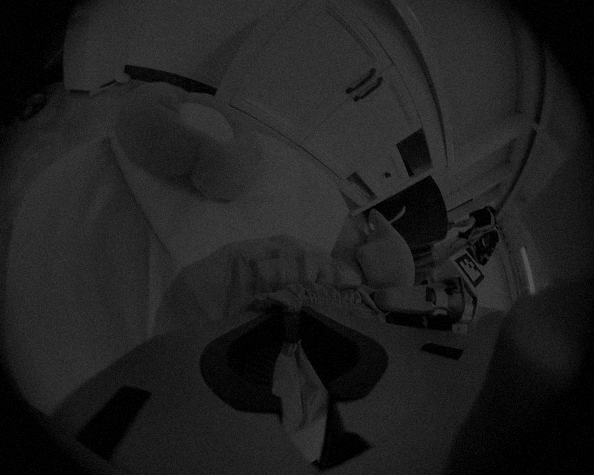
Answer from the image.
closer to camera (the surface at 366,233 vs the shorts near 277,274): The shorts near 277,274
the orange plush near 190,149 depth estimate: 13.9 centimeters
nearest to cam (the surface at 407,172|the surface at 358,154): The surface at 358,154
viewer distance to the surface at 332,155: 53.0 centimeters
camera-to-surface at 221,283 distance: 15.2 centimeters
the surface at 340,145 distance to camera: 48.5 centimeters
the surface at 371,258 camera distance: 32.1 centimeters
